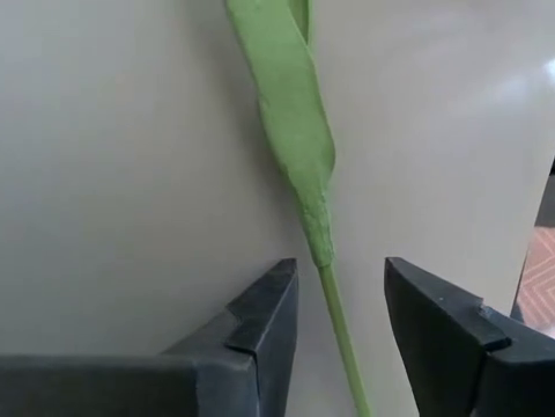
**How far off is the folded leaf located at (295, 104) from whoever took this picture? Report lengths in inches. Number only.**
3.7

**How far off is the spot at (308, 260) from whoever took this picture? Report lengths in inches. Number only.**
4.4

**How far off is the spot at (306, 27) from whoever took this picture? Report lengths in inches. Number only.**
4.3

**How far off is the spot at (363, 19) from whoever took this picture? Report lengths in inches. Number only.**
4.9

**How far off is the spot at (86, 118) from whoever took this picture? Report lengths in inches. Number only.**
3.0

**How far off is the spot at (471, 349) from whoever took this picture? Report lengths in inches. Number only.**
2.3

